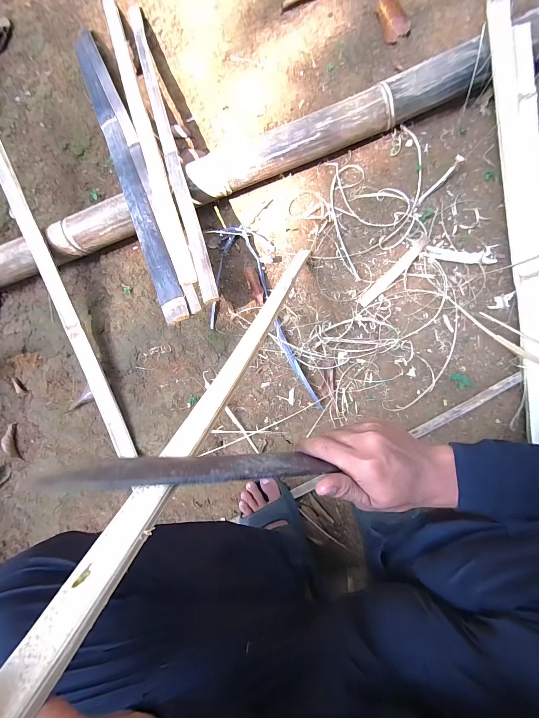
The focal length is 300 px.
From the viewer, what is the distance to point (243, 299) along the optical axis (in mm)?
674

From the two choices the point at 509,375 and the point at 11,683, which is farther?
the point at 509,375

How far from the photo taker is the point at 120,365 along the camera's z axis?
2.273 feet

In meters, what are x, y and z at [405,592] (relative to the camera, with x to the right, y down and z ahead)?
(0.147, 0.253, 0.330)

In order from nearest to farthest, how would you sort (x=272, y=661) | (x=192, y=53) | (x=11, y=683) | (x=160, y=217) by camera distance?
(x=11, y=683), (x=272, y=661), (x=160, y=217), (x=192, y=53)

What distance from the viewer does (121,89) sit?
2.328 ft

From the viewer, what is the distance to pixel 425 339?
0.62 meters

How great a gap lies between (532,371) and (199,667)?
666 mm

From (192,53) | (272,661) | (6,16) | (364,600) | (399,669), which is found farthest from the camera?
(6,16)

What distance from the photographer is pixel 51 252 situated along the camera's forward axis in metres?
0.66

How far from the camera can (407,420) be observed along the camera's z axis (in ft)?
2.01

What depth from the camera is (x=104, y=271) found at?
72.9 cm

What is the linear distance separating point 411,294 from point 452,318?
0.316 ft

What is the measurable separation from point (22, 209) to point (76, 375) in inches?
14.58

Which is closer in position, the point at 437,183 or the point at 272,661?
the point at 272,661

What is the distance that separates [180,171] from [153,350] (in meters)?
0.37

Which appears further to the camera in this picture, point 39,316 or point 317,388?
point 39,316

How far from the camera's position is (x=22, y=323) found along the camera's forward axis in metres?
0.73

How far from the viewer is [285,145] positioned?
0.60 m

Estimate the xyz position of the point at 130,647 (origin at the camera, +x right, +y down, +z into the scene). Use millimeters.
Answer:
(-121, 252, 265)

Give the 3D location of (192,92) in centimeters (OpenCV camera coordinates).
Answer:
(-18.8, -65.1, 74.4)

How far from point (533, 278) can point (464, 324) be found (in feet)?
0.42

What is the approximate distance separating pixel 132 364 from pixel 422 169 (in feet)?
2.51
